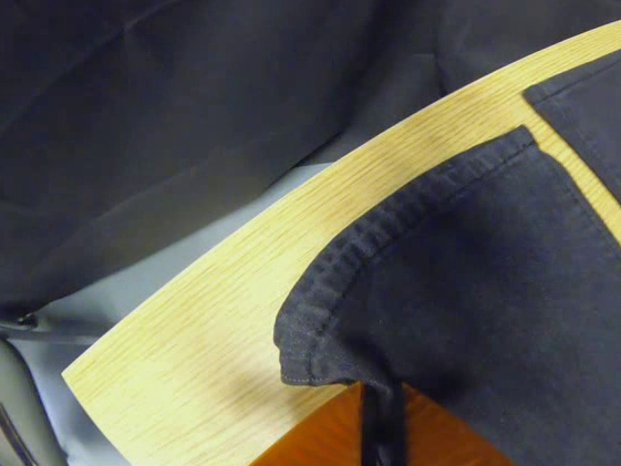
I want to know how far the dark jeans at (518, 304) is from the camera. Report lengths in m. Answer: 0.159
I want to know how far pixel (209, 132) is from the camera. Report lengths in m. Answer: 0.606
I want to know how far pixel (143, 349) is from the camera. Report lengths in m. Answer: 0.181
